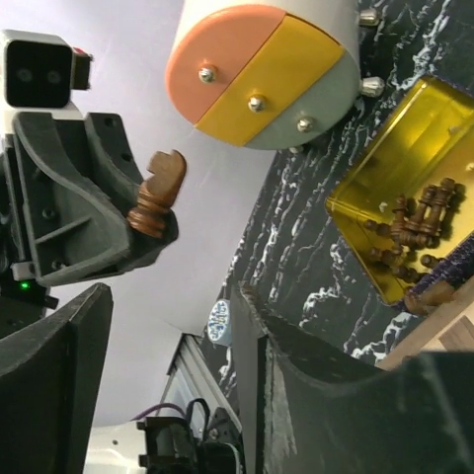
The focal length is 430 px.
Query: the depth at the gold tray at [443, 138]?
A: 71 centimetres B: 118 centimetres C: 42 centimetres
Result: C
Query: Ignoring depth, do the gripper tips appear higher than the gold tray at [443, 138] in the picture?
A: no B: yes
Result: A
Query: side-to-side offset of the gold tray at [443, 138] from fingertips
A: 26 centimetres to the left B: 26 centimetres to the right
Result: B
